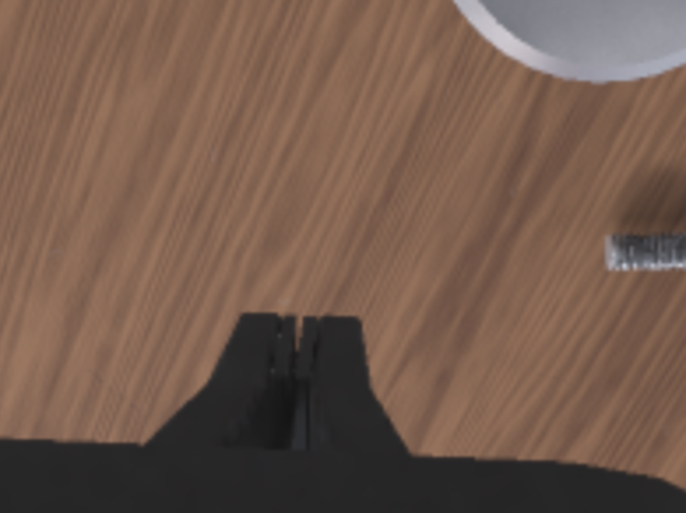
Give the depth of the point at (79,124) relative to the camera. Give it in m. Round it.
~0.32 metres

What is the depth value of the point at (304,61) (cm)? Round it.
~31 centimetres

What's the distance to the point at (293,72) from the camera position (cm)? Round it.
~31 centimetres

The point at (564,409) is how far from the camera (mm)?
~357 millimetres

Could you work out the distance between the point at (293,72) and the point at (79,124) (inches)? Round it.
~3 inches

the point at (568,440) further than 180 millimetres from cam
yes

